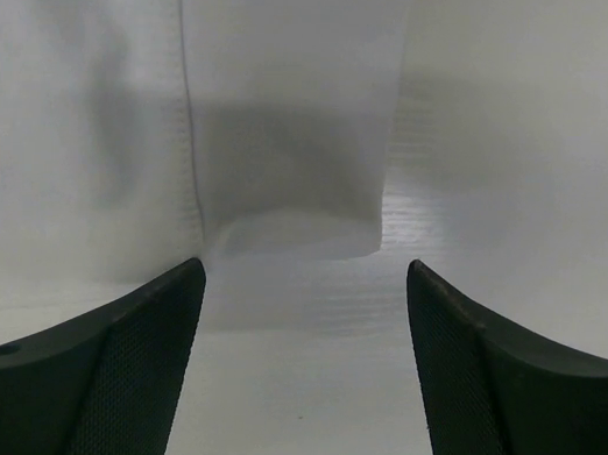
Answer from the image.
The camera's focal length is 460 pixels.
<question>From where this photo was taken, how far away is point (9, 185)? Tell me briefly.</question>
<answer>14.6 cm, roughly.</answer>
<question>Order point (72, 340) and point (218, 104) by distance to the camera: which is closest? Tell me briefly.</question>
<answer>The nearer one is point (72, 340).</answer>
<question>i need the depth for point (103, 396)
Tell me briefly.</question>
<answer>Approximately 8.4 cm.</answer>
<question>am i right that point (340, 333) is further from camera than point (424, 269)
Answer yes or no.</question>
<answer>yes</answer>
